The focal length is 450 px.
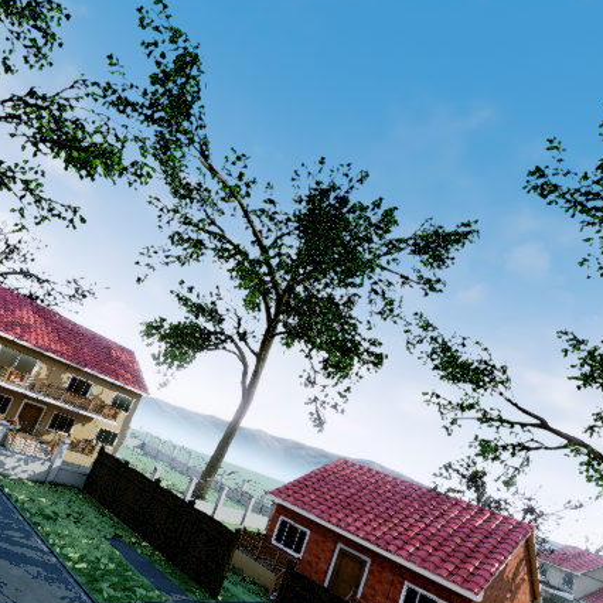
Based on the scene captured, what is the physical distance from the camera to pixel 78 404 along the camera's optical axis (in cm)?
3244

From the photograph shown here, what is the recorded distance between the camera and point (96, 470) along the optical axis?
22.9 metres

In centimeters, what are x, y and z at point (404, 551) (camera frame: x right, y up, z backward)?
(418, -1043, -1841)

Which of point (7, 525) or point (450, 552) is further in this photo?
point (450, 552)

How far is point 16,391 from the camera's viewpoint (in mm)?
29028

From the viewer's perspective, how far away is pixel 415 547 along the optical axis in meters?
18.8

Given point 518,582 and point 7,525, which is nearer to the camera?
point 7,525

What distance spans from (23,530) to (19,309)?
21.8m

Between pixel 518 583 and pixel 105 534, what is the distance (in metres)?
19.1

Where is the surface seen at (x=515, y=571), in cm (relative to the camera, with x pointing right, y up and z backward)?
(966, -1240, -2080)

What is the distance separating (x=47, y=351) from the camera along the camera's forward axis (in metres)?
30.1

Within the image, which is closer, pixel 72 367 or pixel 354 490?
pixel 354 490

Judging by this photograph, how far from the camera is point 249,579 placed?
19.3 m

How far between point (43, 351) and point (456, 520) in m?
27.7

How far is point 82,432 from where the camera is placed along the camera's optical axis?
32.7 m

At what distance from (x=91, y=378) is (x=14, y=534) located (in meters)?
20.5

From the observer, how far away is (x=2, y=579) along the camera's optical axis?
10.7 meters

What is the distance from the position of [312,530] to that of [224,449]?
17.6m

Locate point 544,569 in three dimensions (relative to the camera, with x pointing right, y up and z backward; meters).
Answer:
(34.22, -38.64, -65.61)

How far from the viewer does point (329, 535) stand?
20.8m

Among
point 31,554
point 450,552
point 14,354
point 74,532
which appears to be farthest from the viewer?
point 14,354

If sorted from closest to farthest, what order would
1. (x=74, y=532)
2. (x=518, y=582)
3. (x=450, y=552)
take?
(x=74, y=532)
(x=450, y=552)
(x=518, y=582)

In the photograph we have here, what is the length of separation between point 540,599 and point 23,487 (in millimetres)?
26624
